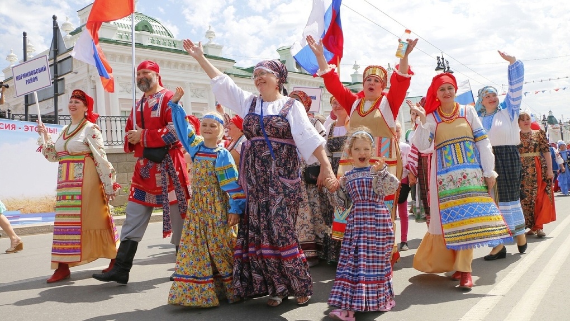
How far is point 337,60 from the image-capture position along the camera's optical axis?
267 inches

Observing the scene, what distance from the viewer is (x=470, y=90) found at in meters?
8.68

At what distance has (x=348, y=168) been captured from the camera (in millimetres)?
4910

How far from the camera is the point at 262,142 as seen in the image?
396cm

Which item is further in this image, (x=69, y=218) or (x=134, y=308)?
(x=69, y=218)

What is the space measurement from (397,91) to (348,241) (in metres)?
1.72

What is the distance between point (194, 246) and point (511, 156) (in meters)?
4.31

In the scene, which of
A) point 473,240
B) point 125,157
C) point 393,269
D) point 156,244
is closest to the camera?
point 473,240

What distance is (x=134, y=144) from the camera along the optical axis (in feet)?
16.8

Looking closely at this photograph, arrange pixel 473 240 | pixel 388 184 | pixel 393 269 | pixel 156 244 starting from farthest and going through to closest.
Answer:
pixel 156 244
pixel 393 269
pixel 473 240
pixel 388 184

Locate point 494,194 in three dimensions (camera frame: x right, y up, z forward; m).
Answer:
(2.34, -0.38, 5.48)

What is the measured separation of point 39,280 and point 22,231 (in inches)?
213

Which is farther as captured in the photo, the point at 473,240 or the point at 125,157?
the point at 125,157

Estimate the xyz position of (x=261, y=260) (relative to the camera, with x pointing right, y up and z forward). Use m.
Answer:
(-0.19, -0.80, 3.91)

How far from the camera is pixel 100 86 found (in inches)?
766

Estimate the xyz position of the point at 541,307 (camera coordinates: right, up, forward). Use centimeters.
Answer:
(193, -111, 369)

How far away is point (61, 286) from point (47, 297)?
1.55ft

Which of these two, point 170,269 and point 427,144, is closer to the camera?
point 427,144

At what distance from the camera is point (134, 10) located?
582cm

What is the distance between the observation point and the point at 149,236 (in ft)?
29.9

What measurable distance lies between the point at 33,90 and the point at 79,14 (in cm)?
1302

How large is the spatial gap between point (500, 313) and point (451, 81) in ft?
7.57

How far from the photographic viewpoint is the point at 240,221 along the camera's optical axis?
406 cm
